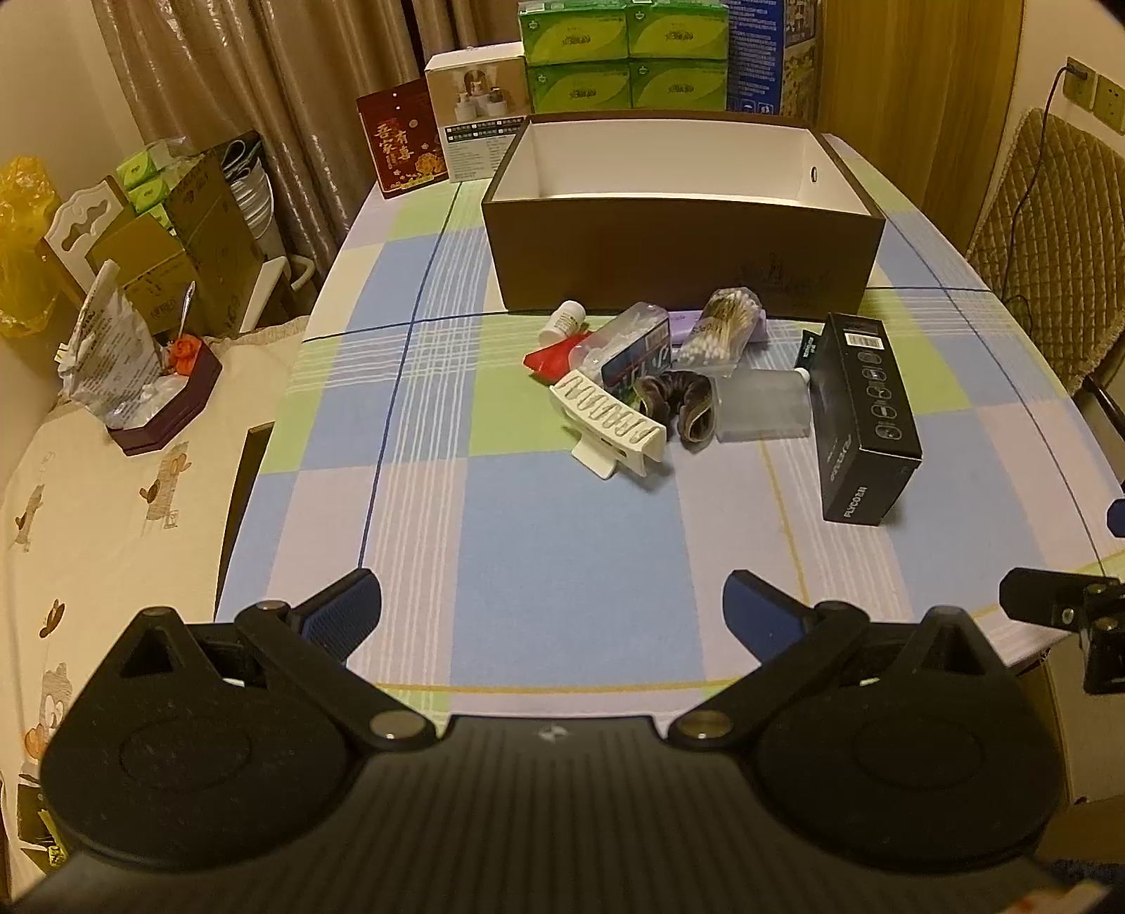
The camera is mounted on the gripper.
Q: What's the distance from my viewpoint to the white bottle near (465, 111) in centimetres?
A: 59.4 cm
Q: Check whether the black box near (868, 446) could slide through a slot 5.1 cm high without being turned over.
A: no
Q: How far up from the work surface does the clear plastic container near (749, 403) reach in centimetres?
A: 3.0 cm
